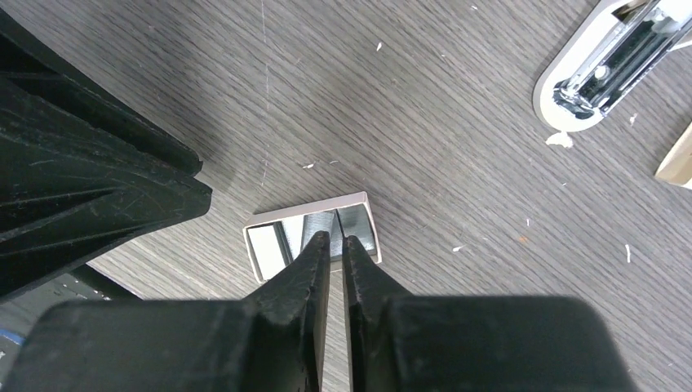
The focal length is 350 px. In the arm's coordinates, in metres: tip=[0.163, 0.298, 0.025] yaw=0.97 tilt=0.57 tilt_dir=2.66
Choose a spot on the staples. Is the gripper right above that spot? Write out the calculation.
Staples: at (355, 224)
Where the gripper would land: (335, 237)
Offset right in the image ≈ 0.008 m
Offset up in the image ≈ 0.006 m
Image right, in the arm's axes = (cos(yaw), sin(yaw)) = (cos(0.97), sin(0.97)) = (0.565, 0.825)
Image up, in the arm's axes = (-sin(yaw), cos(yaw)) = (-0.825, 0.565)
Move = offset right · image right + offset up · image up = 0.008 · (0.565, 0.825) + 0.006 · (-0.825, 0.565) = (0.000, 0.010) m
New position = tip + move = (0.163, 0.298) + (0.000, 0.010) = (0.163, 0.308) m
Distance to move = √(0.000² + 0.010²) = 0.010 m
Lined up (within 0.02 m)? 0.010 < 0.02, so yes
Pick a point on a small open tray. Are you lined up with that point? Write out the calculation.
Small open tray: at (255, 257)
Where the gripper would land: (335, 237)
Offset right in the image ≈ -0.036 m
Offset up in the image ≈ -0.010 m
Image right, in the arm's axes = (cos(yaw), sin(yaw)) = (cos(0.97), sin(0.97)) = (0.565, 0.825)
Image up, in the arm's axes = (-sin(yaw), cos(yaw)) = (-0.825, 0.565)
Move = offset right · image right + offset up · image up = -0.036 · (0.565, 0.825) + (-0.010) · (-0.825, 0.565) = (-0.012, -0.035) m
New position = tip + move = (0.163, 0.298) + (-0.012, -0.035) = (0.151, 0.263) m
Distance to move = √((-0.012)² + (-0.035)²) = 0.037 m
Lined up (within 0.02 m)? 0.037 ≥ 0.02, so no
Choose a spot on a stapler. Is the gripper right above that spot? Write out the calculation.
Stapler: at (600, 69)
Where the gripper would land: (335, 237)
Offset right in the image ≈ 0.093 m
Offset up in the image ≈ 0.069 m
Image right, in the arm's axes = (cos(yaw), sin(yaw)) = (cos(0.97), sin(0.97)) = (0.565, 0.825)
Image up, in the arm's axes = (-sin(yaw), cos(yaw)) = (-0.825, 0.565)
Move = offset right · image right + offset up · image up = 0.093 · (0.565, 0.825) + 0.069 · (-0.825, 0.565) = (-0.004, 0.116) m
New position = tip + move = (0.163, 0.298) + (-0.004, 0.116) = (0.159, 0.414) m
Distance to move = √((-0.004)² + 0.116²) = 0.116 m
Lined up (within 0.02 m)? 0.116 ≥ 0.02, so no
